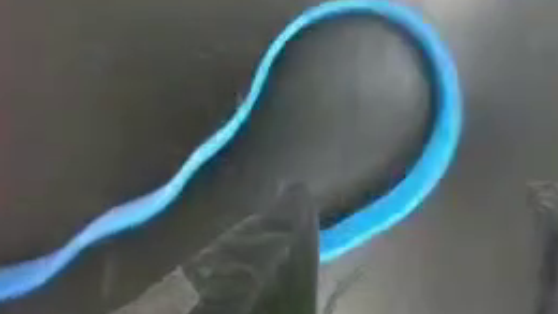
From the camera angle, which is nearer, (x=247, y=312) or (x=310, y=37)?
(x=247, y=312)

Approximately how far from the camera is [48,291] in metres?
0.19

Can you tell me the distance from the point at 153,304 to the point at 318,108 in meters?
0.11

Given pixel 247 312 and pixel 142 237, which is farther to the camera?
pixel 142 237

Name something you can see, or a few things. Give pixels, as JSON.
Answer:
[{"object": "blue band", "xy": [310, 136]}]

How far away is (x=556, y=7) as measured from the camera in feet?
0.56

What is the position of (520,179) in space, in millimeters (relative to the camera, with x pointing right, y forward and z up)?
(64, 181, -6)

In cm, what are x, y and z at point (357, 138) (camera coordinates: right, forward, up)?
(2.1, 17.9, 0.5)

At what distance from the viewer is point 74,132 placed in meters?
0.18

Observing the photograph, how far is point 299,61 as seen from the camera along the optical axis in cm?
17.5

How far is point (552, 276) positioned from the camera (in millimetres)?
91

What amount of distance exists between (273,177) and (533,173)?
0.225ft

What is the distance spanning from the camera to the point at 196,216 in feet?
0.60

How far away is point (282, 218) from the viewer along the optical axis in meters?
0.09

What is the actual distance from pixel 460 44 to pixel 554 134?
36 millimetres

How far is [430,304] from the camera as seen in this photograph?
0.19 metres

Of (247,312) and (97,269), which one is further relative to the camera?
(97,269)

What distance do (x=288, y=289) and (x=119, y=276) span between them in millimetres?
114
